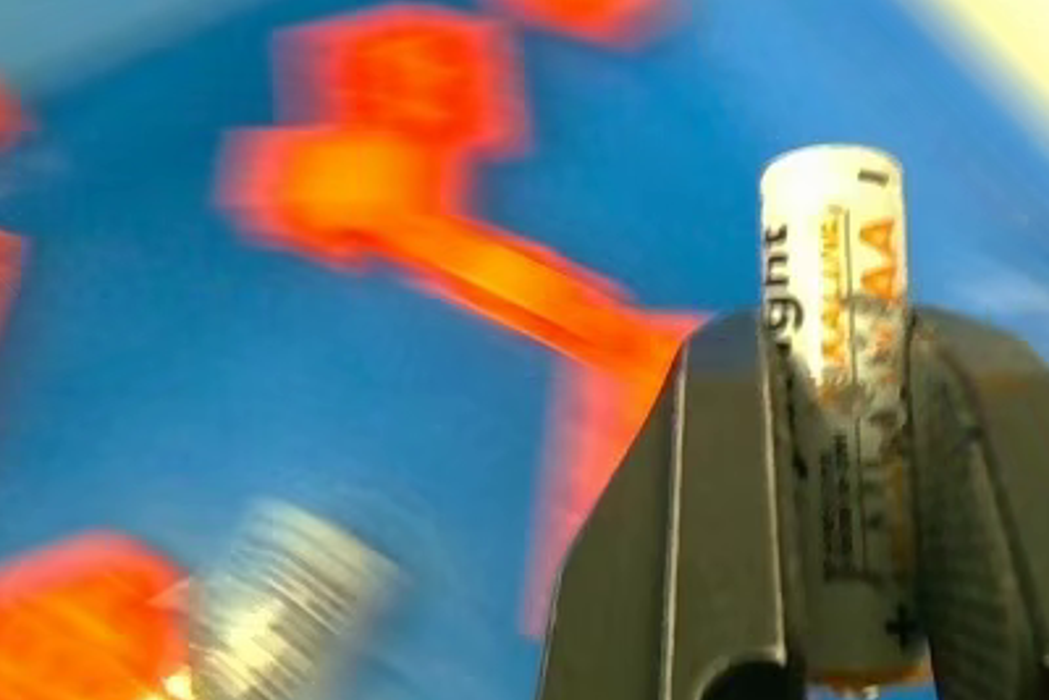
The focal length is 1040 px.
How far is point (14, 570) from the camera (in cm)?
17.3
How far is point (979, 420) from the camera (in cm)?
7.2
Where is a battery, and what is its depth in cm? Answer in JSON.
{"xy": [835, 224], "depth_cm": 9.1}
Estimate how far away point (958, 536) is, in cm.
7.2
